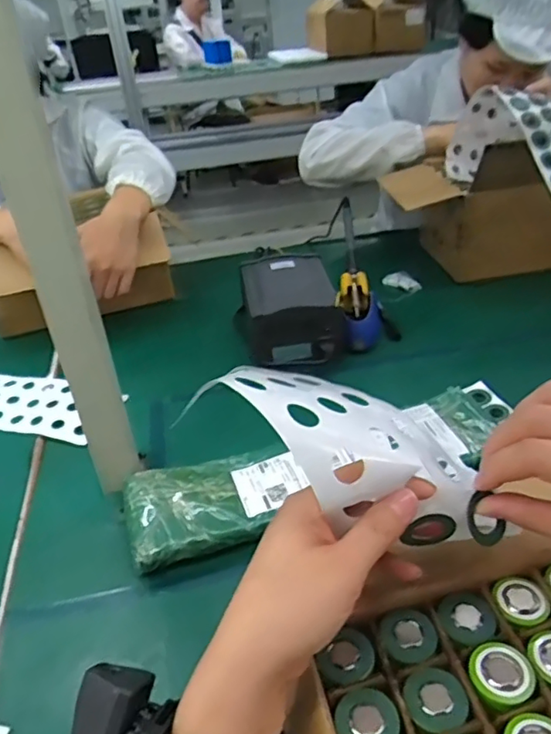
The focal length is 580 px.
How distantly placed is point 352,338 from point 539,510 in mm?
560

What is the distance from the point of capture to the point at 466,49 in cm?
104.4

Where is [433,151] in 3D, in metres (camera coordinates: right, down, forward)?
(0.286, -0.389, 1.053)

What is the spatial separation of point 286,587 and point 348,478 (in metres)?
0.06

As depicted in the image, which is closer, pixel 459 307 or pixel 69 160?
pixel 459 307

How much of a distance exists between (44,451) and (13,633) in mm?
247

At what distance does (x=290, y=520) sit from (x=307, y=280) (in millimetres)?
602

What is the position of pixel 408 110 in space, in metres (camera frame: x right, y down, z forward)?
(0.259, -0.499, 1.139)

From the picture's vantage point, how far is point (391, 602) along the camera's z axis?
1.133ft

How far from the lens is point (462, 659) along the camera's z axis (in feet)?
1.03

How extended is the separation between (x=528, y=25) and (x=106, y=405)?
2.829 feet

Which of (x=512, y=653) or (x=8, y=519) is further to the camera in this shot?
(x=8, y=519)

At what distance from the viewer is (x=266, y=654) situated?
269 mm

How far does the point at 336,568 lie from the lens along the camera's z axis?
0.28 m

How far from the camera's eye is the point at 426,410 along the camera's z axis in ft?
2.30

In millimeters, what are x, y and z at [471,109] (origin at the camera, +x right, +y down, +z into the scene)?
(320, -420, 950)

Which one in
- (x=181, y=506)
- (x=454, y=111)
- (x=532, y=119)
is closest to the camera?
(x=181, y=506)

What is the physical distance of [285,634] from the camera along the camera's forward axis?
0.888ft

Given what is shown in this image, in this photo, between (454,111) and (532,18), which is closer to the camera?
(532,18)

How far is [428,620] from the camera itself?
13.32 inches

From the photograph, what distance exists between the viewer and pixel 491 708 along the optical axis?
293 mm

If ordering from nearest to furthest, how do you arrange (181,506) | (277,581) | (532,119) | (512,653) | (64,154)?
(277,581) < (512,653) < (181,506) < (532,119) < (64,154)

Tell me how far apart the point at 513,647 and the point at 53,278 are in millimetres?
437
